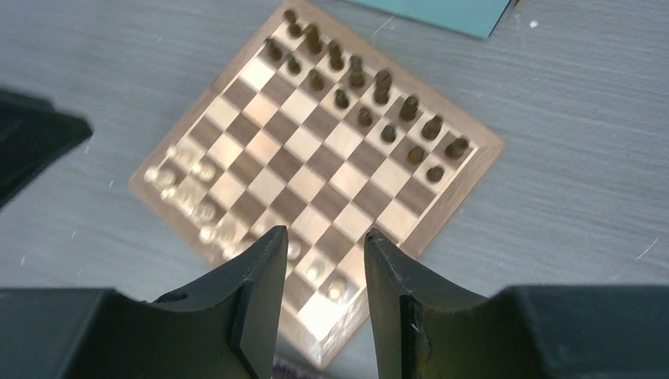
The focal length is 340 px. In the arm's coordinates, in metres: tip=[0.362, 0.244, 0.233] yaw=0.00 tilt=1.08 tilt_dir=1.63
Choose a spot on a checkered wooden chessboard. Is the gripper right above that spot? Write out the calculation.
Checkered wooden chessboard: at (268, 161)
Going straight down, the gripper lands at: (348, 250)
Gap right in the image ≈ -0.082 m
Gap up in the image ≈ 0.093 m
Image right, in the arm's axes = (cos(yaw), sin(yaw)) = (cos(0.00), sin(0.00)) = (1.000, 0.000)
Image up, in the arm's axes = (-sin(yaw), cos(yaw)) = (0.000, 1.000)
Move = gap right × image right + gap up × image up = -0.082 × (1.000, 0.000) + 0.093 × (0.000, 1.000) = (-0.082, 0.093) m
New position = tip + move = (0.362, 0.244) + (-0.082, 0.093) = (0.280, 0.337) m
Length of the move = √((-0.082)² + 0.093²) = 0.124 m
Lined up (within 0.02 m)? 0.124 ≥ 0.02, so no
